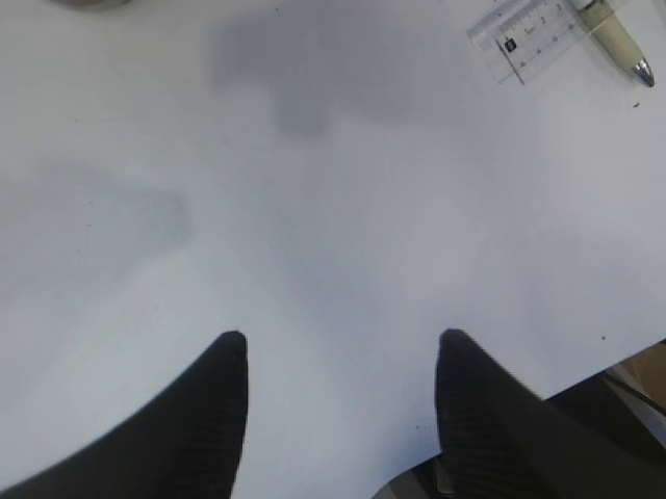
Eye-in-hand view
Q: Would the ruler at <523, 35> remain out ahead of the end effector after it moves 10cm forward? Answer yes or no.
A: Yes
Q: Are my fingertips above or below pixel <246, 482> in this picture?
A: Above
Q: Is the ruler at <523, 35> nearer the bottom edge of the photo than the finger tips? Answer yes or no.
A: No
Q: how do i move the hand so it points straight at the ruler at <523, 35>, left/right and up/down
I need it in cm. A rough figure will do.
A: 9cm right, 7cm up
